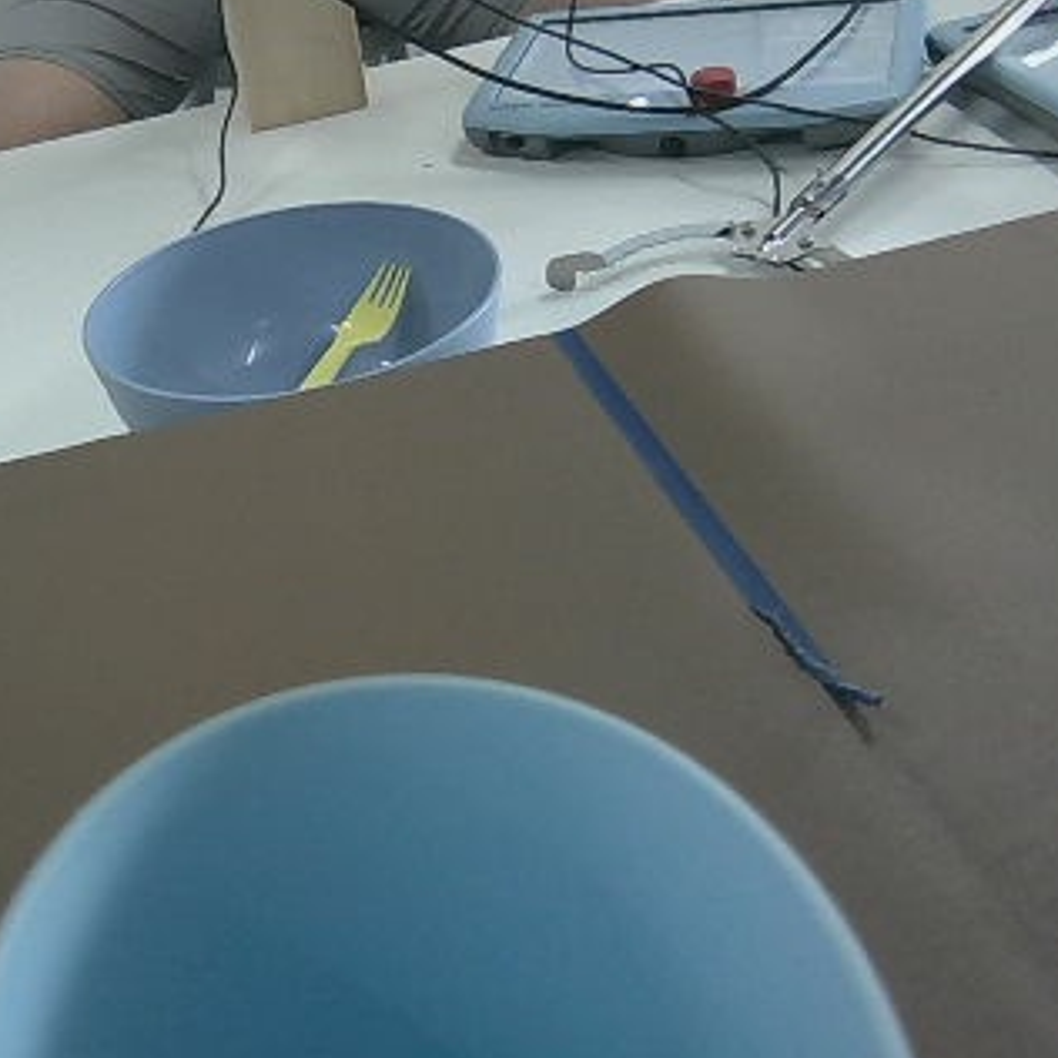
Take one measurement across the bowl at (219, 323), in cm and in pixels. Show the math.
Actual size: about 19.4 cm
Edge pixels: (89, 351), (495, 249)
Size in the image = sqrt((495 - 89)^2 + (351 - 249)^2) = 419 px
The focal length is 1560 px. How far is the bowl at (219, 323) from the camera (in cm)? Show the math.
Depth = focal length * actual size / size in the image = 1560 * 19.4 / 419 = 72.2 cm
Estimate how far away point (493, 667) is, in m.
0.467
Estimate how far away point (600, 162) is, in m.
1.017
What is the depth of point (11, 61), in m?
1.294
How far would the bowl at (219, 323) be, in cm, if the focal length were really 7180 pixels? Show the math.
Depth = focal length * actual size / size in the image = 7180 * 19.4 / 419 = 332.4 cm
